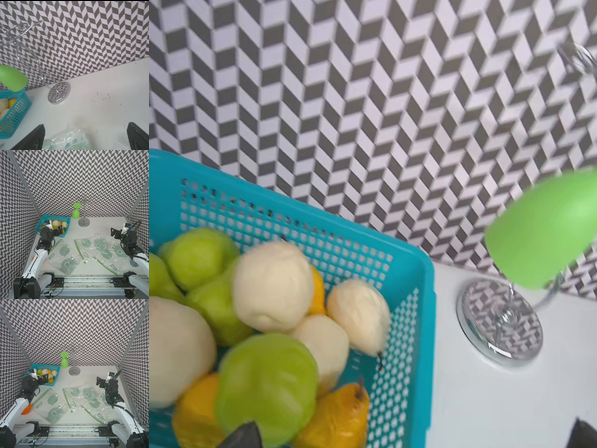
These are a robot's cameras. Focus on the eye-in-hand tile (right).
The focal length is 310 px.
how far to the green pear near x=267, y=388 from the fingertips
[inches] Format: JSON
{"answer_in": 6.0}
